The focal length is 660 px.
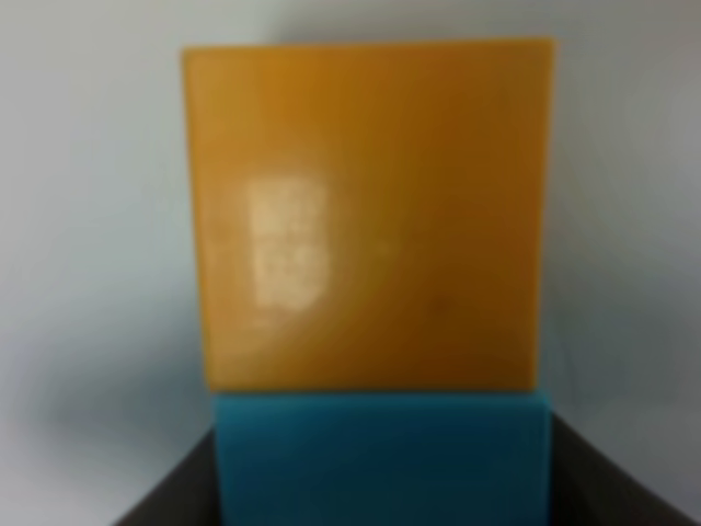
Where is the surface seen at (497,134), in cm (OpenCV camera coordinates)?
(1.8, -1.6, 8.2)

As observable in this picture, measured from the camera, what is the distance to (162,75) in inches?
4.55

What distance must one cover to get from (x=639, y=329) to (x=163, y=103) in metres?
0.092

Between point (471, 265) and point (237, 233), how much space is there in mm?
31

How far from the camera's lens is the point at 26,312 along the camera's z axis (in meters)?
0.126

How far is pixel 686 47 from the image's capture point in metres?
0.105

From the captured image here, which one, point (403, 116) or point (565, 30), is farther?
point (565, 30)

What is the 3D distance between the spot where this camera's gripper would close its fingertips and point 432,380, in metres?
0.035

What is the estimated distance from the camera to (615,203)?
0.365ft

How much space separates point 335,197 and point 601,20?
56mm

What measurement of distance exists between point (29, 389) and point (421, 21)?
99 millimetres

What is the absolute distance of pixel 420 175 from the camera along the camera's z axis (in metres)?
0.083

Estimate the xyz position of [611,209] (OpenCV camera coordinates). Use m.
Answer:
(0.044, -0.010, 0.112)

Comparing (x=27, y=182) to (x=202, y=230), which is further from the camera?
(x=27, y=182)

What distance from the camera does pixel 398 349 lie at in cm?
8.8

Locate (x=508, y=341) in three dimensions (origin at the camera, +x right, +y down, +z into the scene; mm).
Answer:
(21, 10, 87)

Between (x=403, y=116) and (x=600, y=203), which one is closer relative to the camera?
(x=403, y=116)

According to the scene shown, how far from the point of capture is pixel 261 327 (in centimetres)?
8.8

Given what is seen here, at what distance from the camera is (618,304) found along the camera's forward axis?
115mm

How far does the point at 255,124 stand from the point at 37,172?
0.059 m

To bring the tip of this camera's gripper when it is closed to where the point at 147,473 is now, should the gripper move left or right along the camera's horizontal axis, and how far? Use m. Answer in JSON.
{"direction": "left", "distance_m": 0.043}

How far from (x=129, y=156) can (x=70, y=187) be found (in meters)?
0.013

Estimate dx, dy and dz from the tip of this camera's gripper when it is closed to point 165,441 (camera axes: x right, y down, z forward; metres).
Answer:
(-0.040, 0.003, 0.008)

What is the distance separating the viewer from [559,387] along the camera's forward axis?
0.390 feet
